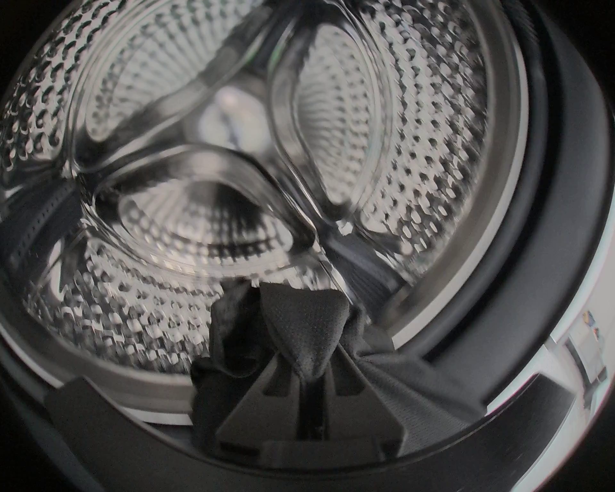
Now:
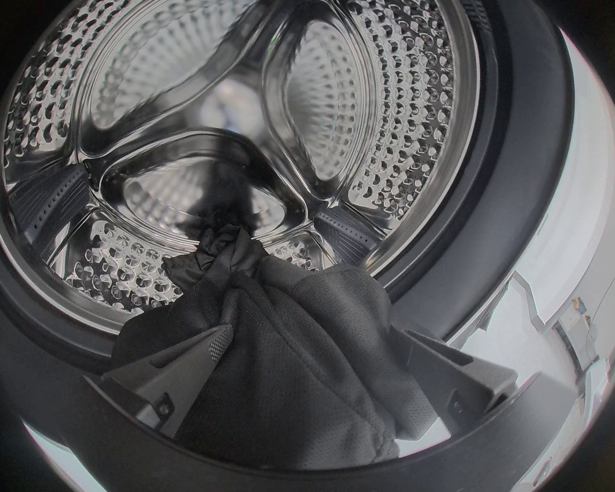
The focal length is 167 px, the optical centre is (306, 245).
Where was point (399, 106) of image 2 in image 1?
[418, 121]
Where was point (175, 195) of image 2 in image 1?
[173, 215]
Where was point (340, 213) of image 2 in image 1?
[355, 241]
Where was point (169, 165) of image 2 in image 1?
[168, 181]
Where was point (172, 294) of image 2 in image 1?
[166, 327]
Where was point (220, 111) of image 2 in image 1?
[223, 123]
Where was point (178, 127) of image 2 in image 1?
[177, 140]
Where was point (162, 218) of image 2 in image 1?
[160, 238]
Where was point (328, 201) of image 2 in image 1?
[338, 224]
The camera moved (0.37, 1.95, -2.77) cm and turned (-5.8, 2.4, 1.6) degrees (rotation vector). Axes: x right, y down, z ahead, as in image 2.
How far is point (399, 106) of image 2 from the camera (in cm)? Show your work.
Match in image 1: (418, 121)
Lens distortion: too large to triangulate
Depth by eye ≈ 18.8 cm
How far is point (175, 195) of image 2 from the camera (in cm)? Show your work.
Match in image 1: (173, 215)
Lens distortion: too large to triangulate
Depth by eye ≈ 21.9 cm
